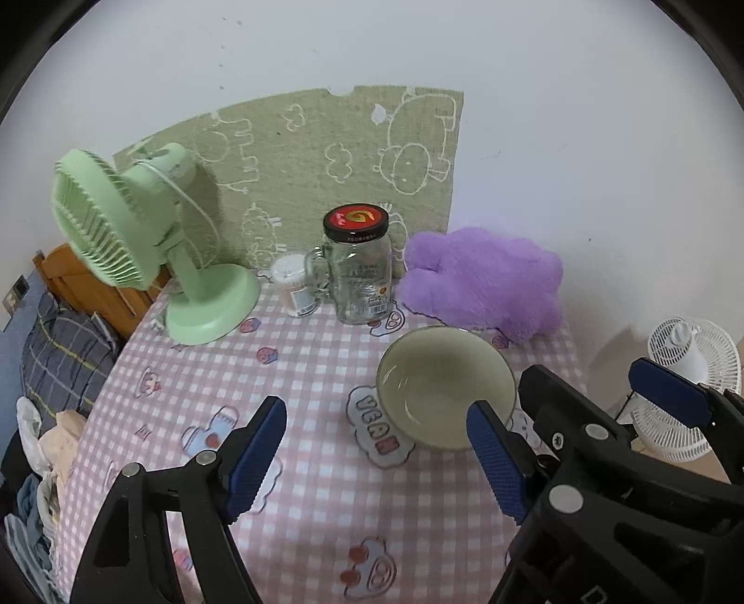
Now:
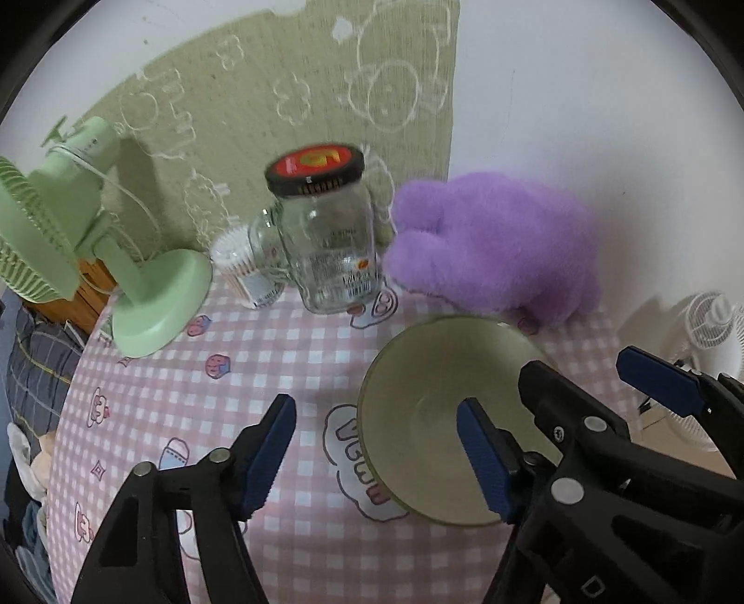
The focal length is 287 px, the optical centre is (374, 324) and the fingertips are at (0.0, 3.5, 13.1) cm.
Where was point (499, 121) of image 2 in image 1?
[486, 190]
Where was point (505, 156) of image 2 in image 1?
[490, 215]
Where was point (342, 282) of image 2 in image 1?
[366, 302]
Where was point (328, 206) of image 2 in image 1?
[362, 249]
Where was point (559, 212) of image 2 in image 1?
[522, 258]
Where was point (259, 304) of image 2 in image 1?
[302, 313]
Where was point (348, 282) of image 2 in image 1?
[371, 302]
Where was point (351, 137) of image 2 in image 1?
[379, 196]
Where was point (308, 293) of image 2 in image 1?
[341, 308]
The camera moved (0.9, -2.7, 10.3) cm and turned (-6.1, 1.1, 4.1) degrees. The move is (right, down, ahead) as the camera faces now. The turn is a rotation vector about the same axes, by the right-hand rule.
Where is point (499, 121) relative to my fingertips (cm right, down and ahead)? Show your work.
In image 1: (486, 190)
Lens distortion: too large to triangulate
Estimated depth: about 19.8 cm
Right of the camera: about 11.6 cm
Down from the camera: about -18.9 cm
Offset = (right, down, depth) - fingertips = (11.6, -18.9, 19.8) - (0.0, 3.5, 13.1) = (11.6, -22.4, 6.7) cm
Would closing now pinch that exact spot? no
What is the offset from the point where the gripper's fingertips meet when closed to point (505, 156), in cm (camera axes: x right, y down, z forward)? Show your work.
In image 1: (490, 215)
Lens distortion: too large to triangulate
Estimated depth: about 22.7 cm
Right of the camera: about 13.0 cm
Down from the camera: about -16.7 cm
Offset = (right, down, depth) - fingertips = (13.0, -16.7, 22.7) - (0.0, 3.5, 13.1) = (13.0, -20.2, 9.6) cm
Would closing now pinch that exact spot? no
